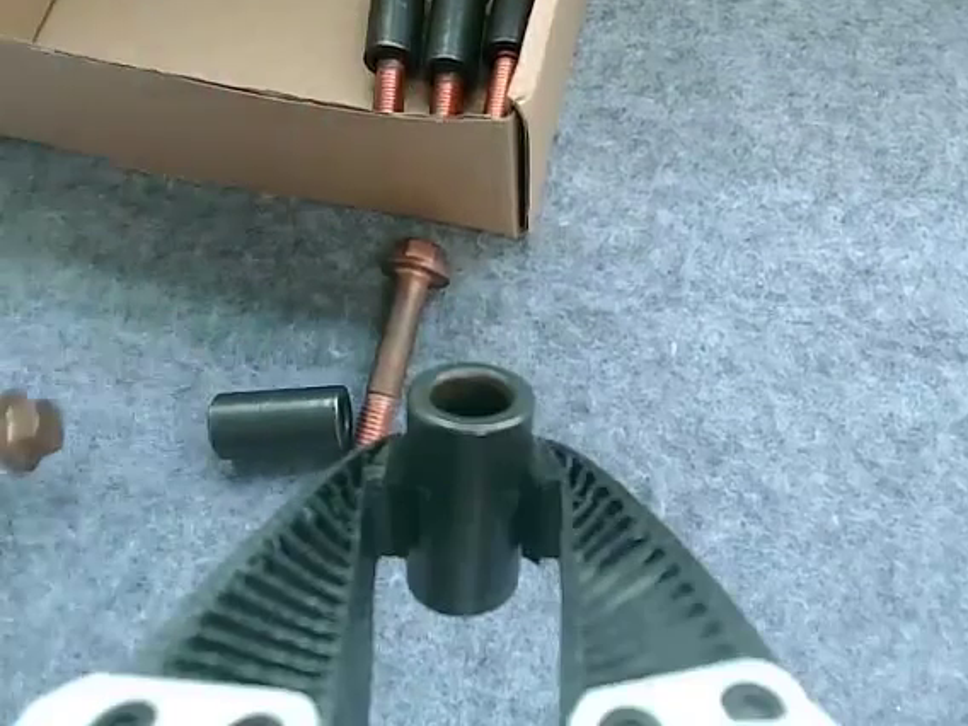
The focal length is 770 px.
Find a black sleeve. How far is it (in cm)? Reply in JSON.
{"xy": [464, 547], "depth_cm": 11.3}
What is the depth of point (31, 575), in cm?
20.9
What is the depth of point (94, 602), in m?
0.21
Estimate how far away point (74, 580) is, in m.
0.21
